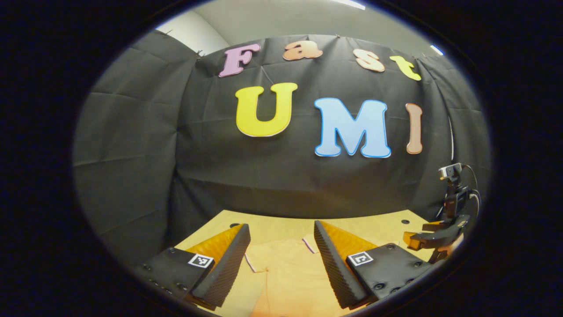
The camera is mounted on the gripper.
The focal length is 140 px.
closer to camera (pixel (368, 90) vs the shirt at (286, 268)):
shirt at (286, 268)
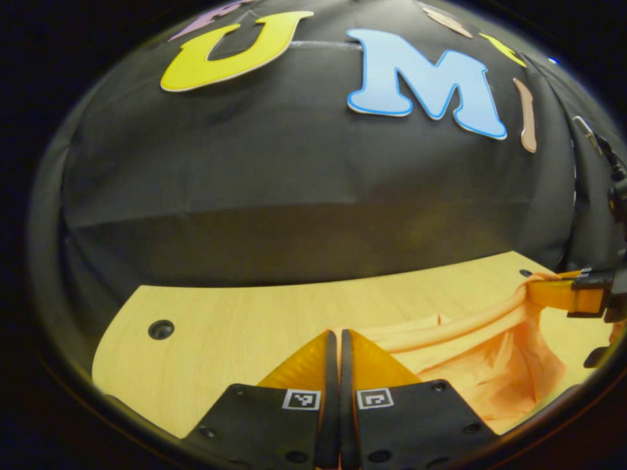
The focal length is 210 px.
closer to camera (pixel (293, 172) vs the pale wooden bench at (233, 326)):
pale wooden bench at (233, 326)
